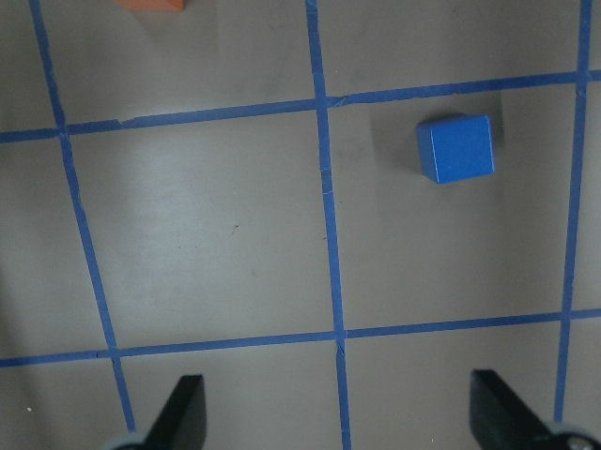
the blue block real width = 0.060 meters
